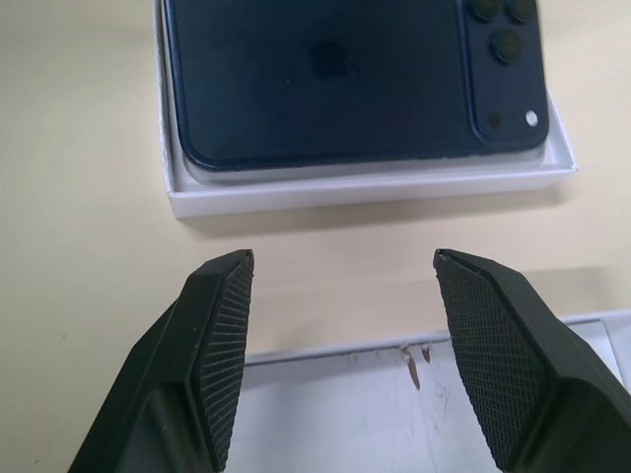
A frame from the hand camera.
Where along the depth axis is the point at 197,229, counting from the camera? I need it in inches. Roughly is fine. Return JSON.
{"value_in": 5}
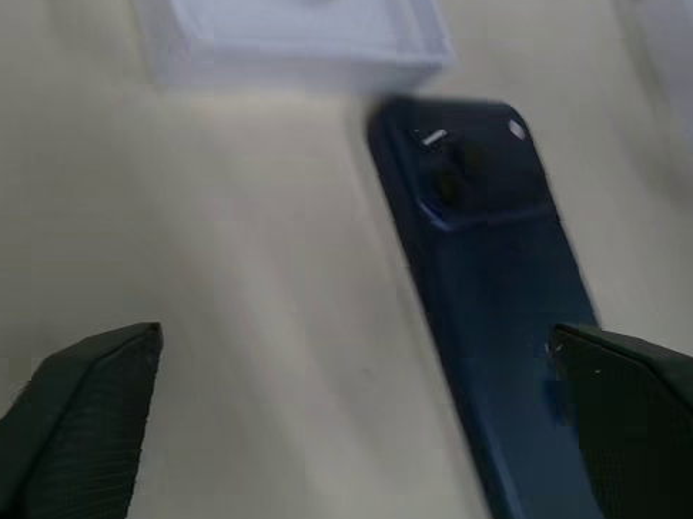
Where along the depth axis is the point at 495,485, counting from the camera? I need it in inches. Roughly is fine. Return JSON.
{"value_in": 6}
